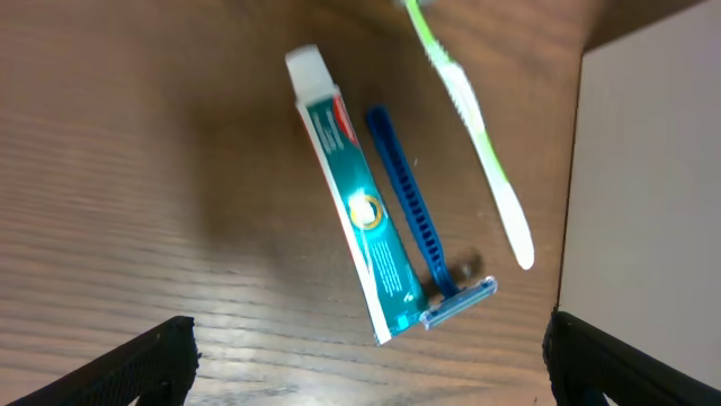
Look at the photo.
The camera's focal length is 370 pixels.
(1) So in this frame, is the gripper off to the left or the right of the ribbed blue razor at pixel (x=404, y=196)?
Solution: Left
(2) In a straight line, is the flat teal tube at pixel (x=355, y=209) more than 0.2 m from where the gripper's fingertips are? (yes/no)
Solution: No
